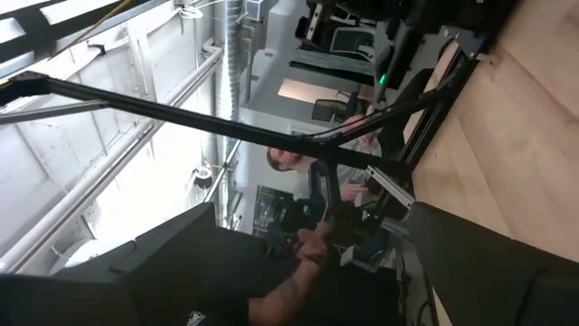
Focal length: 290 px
From the lens, the spot at (75, 29) is about 4.6 feet away.
From the look of it, the spot at (355, 62) is 16.6 feet from the camera.
From the look of it, the spot at (223, 89) is 16.8 feet from the camera.
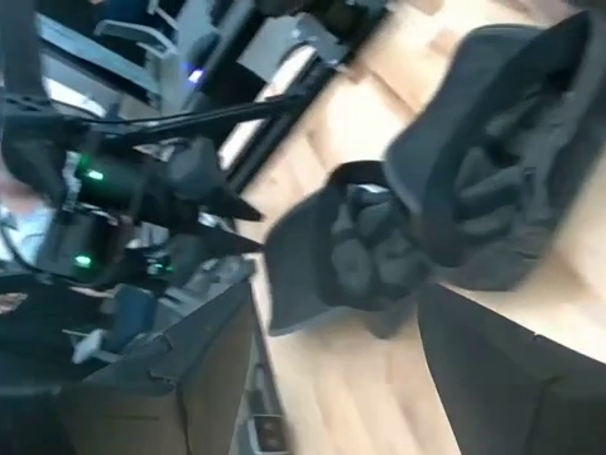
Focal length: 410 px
From the lens, the spot at (292, 68) is about 2.4 feet away.
From the look of it, the spot at (415, 273) is 1.3 feet from the camera.
From the look of it, the spot at (328, 119) is 2.0 feet from the camera.
